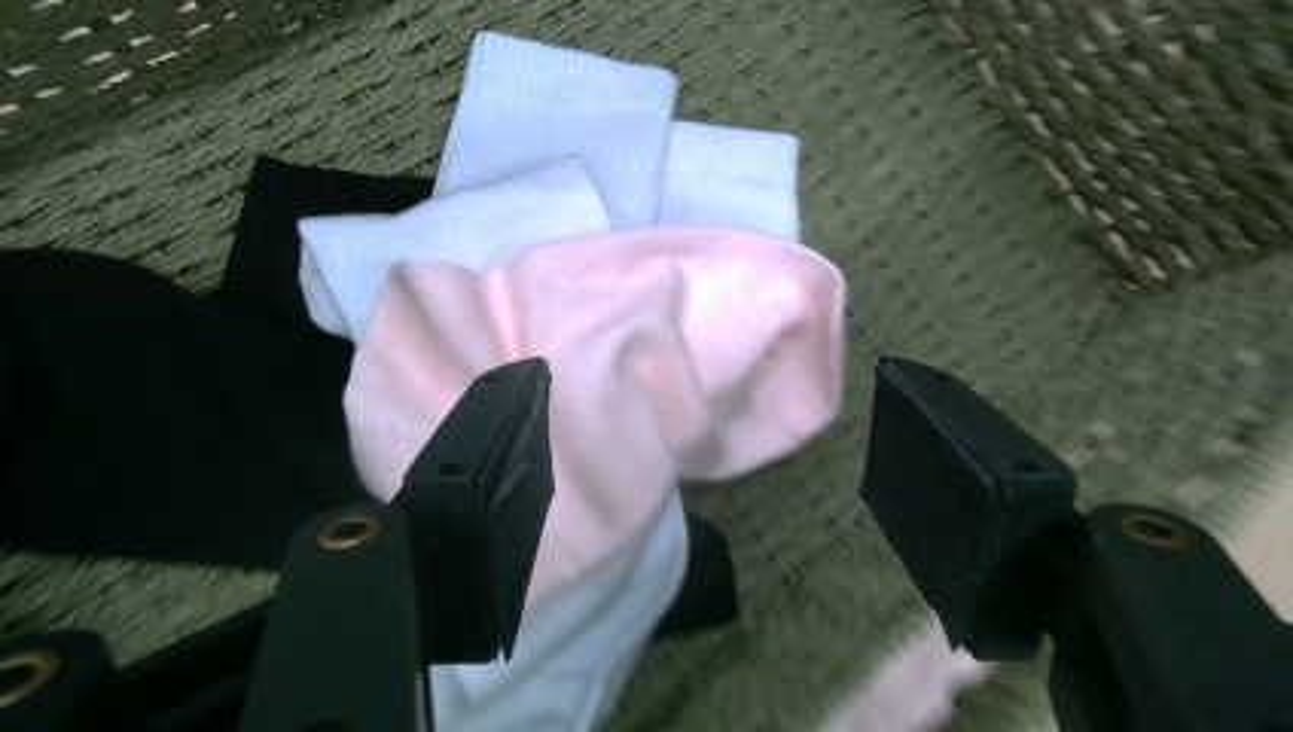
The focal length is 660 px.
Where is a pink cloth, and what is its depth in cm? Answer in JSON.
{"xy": [681, 321], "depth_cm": 19.9}
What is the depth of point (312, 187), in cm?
20.0
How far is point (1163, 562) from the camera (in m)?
0.062
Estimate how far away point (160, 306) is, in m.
0.174
